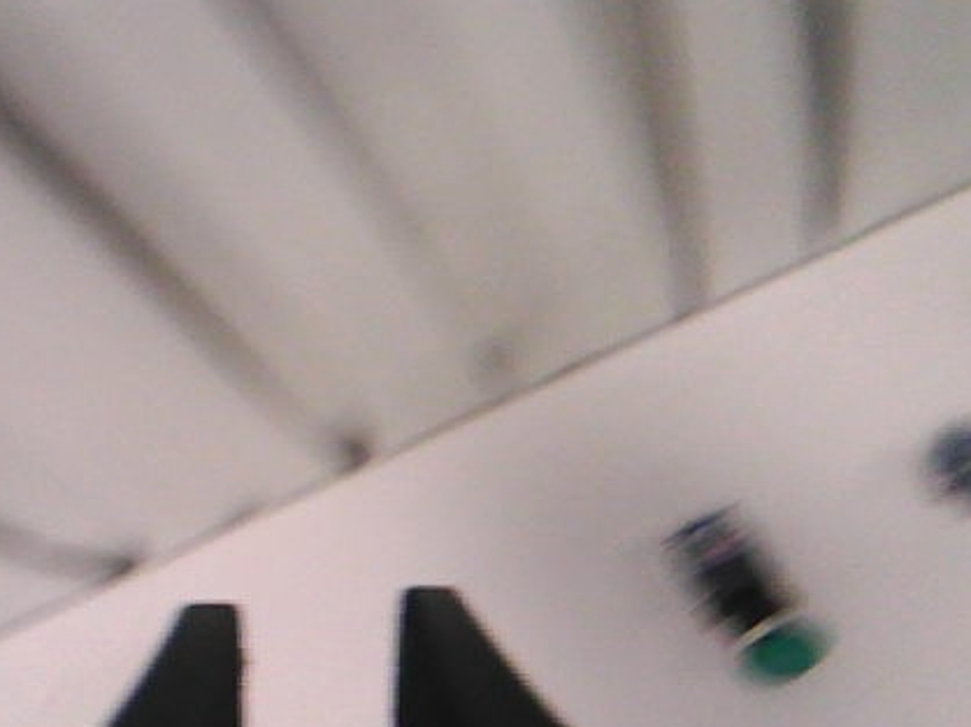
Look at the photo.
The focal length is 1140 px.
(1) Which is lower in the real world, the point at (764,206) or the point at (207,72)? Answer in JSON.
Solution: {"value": "point at (764,206)"}
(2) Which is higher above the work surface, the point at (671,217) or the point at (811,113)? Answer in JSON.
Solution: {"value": "point at (811,113)"}
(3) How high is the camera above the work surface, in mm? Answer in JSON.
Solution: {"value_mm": 560}
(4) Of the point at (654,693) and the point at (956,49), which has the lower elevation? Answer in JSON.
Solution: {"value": "point at (654,693)"}
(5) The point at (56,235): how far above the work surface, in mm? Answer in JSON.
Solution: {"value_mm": 283}
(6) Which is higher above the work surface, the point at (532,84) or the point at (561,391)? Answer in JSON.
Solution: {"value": "point at (532,84)"}
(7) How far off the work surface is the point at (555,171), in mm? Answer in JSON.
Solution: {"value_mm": 174}
